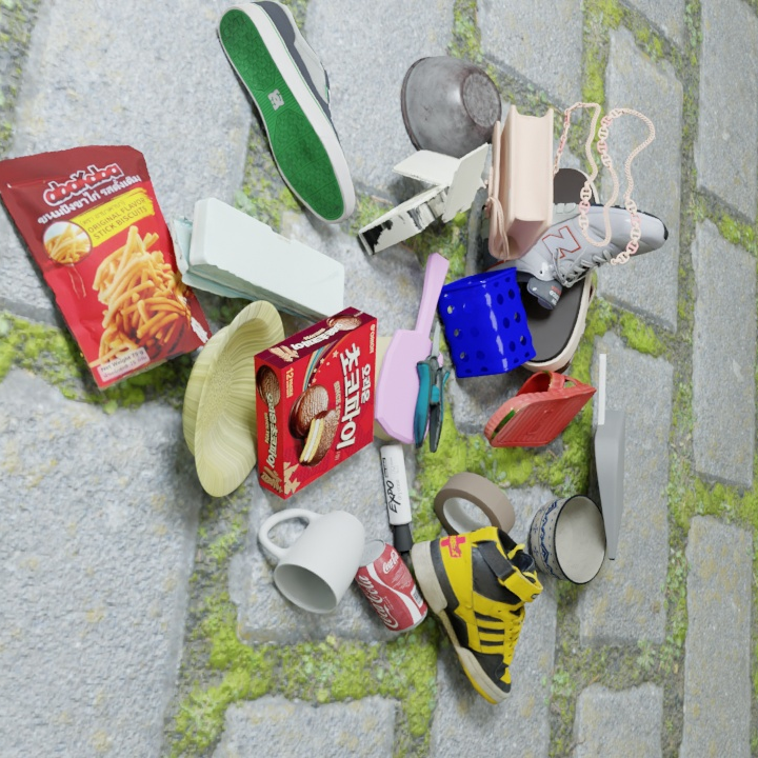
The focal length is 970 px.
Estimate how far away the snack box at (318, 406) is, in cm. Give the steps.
Edge pixels: (356, 309), (280, 498)
Real size across the view ≈ 20.3 cm
Size in pixels = √((356 − 280)² + (498 − 309)²) = 204 px
Depth = focal length × real size ÷ size in pixels = 970 × 20.3 ÷ 204 = 96.5 cm
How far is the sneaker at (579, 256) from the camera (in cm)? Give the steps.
Edge pixels: (526, 290), (656, 217)
Real size across the view ≈ 18.5 cm
Size in pixels = √((656 − 526)² + (290 − 217)²) = 149 px
Depth = focal length × real size ÷ size in pixels = 970 × 18.5 ÷ 149 = 120.4 cm
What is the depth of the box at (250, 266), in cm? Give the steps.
Edge pixels: (178, 237), (345, 284)
Real size across the view ≈ 16.8 cm
Size in pixels = √((345 − 178)² + (284 − 237)²) = 173 px
Depth = focal length × real size ÷ size in pixels = 970 × 16.8 ÷ 173 = 94.2 cm
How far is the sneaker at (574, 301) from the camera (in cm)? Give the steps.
Edge pixels: (582, 172), (533, 372)
Real size across the view ≈ 27.7 cm
Size in pixels = √((582 − 533)² + (372 − 172)²) = 206 px
Depth = focal length × real size ÷ size in pixels = 970 × 27.7 ÷ 206 = 130.4 cm
